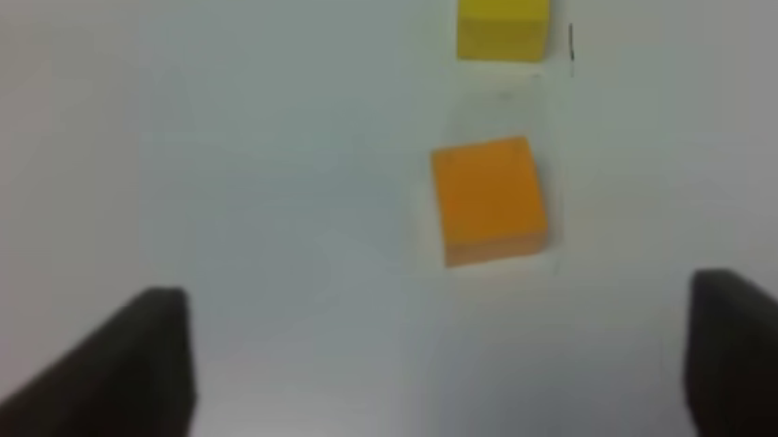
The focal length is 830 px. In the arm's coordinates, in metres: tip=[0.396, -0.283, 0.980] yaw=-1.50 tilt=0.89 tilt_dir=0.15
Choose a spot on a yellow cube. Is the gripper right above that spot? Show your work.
Yellow cube: at (506, 3)
Spot straight below the gripper: below the picture
Offset right in the picture ≈ 0.032 m
Offset up in the picture ≈ 0.183 m
Picture right, in the arm's axes = (cos(yaw), sin(yaw)) = (cos(-1.50), sin(-1.50)) = (0.071, -0.997)
Picture up, in the arm's axes = (-sin(yaw), cos(yaw)) = (0.997, 0.071)
Move = offset right * picture right + offset up * picture up = 0.032 * (0.071, -0.997) + 0.183 * (0.997, 0.071) = (0.185, -0.019) m
New position = tip + move = (0.396, -0.283) + (0.185, -0.019) = (0.581, -0.302) m
Length of the move = sqrt(0.185^2 + (-0.019)^2) = 0.186 m
Lined up (within 0.02 m)? 0.186 >= 0.02, so no
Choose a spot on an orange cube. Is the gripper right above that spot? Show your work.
Orange cube: at (489, 199)
Spot straight below the gripper: below the picture
Offset right in the picture ≈ 0.020 m
Offset up in the picture ≈ 0.092 m
Picture right, in the arm's axes = (cos(yaw), sin(yaw)) = (cos(-1.50), sin(-1.50)) = (0.071, -0.997)
Picture up, in the arm's axes = (-sin(yaw), cos(yaw)) = (0.997, 0.071)
Move = offset right * picture right + offset up * picture up = 0.020 * (0.071, -0.997) + 0.092 * (0.997, 0.071) = (0.093, -0.013) m
New position = tip + move = (0.396, -0.283) + (0.093, -0.013) = (0.489, -0.296) m
Length of the move = sqrt(0.093^2 + (-0.013)^2) = 0.094 m
Lined up (within 0.02 m)? 0.094 >= 0.02, so no
